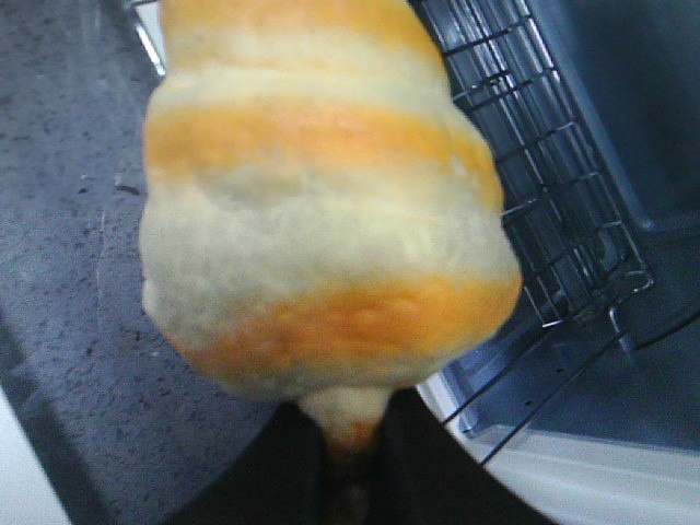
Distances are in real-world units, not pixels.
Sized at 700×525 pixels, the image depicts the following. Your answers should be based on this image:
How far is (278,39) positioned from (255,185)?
2.5 centimetres

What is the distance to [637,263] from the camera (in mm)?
345

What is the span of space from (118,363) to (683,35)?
336 mm

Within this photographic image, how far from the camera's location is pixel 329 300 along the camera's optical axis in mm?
81

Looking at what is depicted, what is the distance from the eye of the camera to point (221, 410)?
22.1 cm

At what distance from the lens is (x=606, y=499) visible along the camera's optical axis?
0.174 m

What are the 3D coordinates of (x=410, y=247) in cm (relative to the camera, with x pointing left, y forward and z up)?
(-0.9, 8.3, 0.1)

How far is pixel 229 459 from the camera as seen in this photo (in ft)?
0.714

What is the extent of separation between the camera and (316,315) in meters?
0.081

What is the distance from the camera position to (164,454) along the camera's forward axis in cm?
20.7

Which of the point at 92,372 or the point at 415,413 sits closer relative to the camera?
the point at 415,413

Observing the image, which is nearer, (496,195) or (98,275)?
(496,195)

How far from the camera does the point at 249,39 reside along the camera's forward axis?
8.7 centimetres

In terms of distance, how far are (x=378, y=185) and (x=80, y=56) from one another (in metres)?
0.196

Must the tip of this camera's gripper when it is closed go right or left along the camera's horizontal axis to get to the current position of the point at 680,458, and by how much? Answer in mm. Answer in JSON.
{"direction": "right", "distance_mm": 98}

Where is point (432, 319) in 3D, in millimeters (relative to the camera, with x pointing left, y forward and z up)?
(-12, 85, -11)

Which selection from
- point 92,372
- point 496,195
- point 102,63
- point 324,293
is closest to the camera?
point 324,293

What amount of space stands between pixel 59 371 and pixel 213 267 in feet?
0.482

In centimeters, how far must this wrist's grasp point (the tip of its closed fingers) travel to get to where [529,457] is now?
11.8

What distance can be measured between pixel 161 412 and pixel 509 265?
0.162m

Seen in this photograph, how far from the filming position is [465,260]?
89 mm

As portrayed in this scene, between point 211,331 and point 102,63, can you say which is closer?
point 211,331

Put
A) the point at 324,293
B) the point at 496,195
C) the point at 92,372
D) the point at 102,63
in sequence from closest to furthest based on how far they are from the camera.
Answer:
the point at 324,293
the point at 496,195
the point at 92,372
the point at 102,63

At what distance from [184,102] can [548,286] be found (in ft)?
0.946

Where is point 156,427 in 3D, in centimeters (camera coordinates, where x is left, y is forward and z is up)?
(7.6, 20.7, -6.8)

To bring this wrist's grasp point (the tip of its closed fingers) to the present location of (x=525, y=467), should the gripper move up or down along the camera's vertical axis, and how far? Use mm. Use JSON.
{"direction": "down", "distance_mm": 49}

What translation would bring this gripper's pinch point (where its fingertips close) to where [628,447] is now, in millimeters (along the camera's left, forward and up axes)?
(-90, 62, -33)
